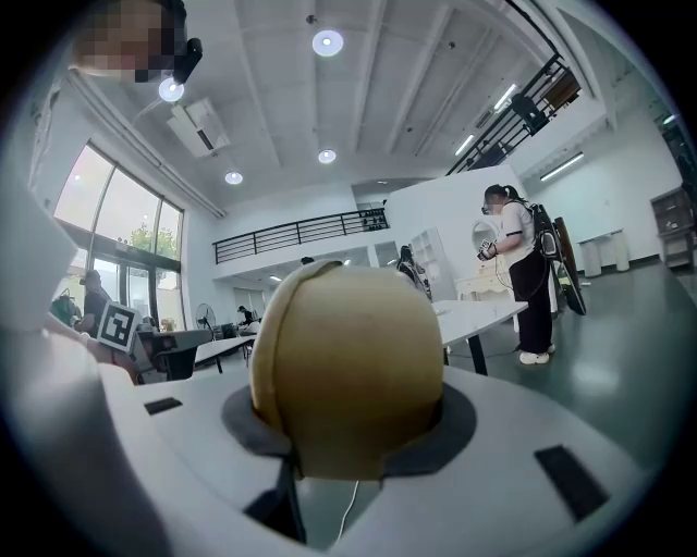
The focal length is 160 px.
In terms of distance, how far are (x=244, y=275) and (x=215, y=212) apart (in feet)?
8.426

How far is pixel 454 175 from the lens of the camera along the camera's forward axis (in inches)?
86.91

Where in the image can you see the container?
(349, 371)

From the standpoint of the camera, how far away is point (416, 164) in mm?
5621

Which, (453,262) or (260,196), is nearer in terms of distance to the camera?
(453,262)

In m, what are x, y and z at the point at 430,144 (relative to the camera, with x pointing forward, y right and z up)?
(5.000, 3.206, 5.081)

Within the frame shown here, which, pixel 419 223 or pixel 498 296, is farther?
pixel 419 223

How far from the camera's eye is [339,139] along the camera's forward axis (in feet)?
15.454

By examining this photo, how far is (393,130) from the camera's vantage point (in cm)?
444.3

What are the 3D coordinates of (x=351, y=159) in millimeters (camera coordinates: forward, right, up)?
(5393, 113, 4298)

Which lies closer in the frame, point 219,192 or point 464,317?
point 464,317

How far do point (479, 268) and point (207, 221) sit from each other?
24.431ft

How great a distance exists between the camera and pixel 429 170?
18.527 ft

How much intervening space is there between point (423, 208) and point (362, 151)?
4.037 m

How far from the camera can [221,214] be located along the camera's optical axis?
4.838m

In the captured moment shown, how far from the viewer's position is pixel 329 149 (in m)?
3.900

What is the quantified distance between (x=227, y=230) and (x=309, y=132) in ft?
13.715

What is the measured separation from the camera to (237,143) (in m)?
3.458
